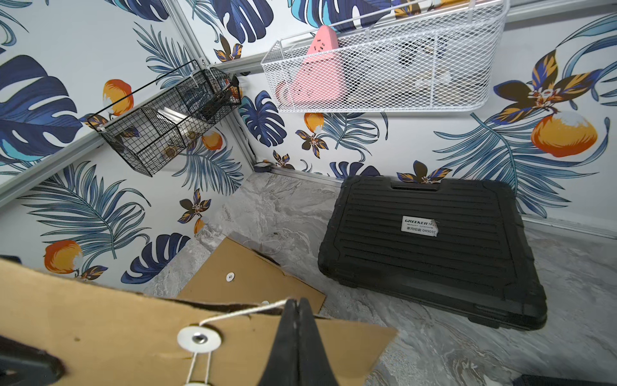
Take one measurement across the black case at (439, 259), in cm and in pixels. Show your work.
Real size ≈ 28.7 cm
Edge pixels: (426, 305), (462, 180)
Apparent size = √((462 - 426)² + (305 - 180)²) = 130 px
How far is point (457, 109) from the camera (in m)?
0.316
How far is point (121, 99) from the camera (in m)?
0.568
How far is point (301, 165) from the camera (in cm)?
86.0
